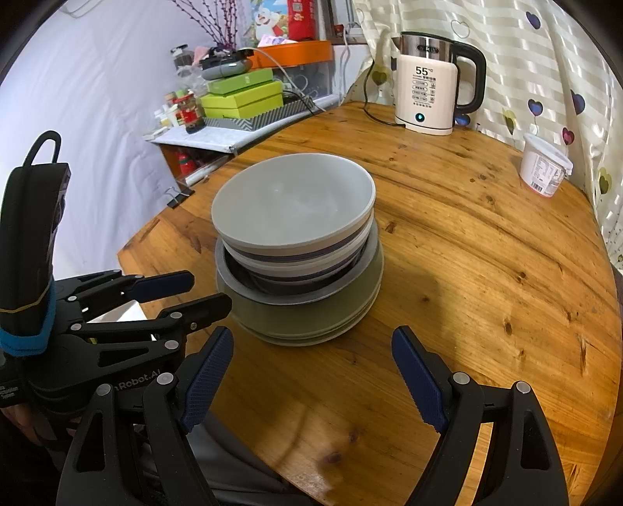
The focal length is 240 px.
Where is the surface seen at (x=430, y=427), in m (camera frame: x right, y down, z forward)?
(0.091, 0.124, 0.133)

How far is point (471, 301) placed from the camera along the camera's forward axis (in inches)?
7.55

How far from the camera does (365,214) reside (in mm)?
133

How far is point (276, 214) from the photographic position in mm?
177

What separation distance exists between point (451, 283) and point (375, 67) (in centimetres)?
71.4

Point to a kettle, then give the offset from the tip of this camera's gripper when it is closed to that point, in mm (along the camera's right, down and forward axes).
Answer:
[428, 93], offset (243, -389, 228)

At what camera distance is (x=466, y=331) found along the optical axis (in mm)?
176

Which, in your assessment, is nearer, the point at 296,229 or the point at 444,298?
the point at 296,229

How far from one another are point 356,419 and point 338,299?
0.307 ft

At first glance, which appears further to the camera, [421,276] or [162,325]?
[421,276]

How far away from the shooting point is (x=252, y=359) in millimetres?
189

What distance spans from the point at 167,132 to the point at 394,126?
887mm

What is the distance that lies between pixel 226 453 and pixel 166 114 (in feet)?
3.868

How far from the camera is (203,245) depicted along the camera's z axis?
285mm

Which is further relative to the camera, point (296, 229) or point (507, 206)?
point (507, 206)

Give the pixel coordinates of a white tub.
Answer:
[543, 166]

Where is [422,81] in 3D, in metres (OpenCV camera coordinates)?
(0.227, -0.372, 0.343)

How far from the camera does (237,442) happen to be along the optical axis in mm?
144

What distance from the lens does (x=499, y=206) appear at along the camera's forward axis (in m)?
0.268
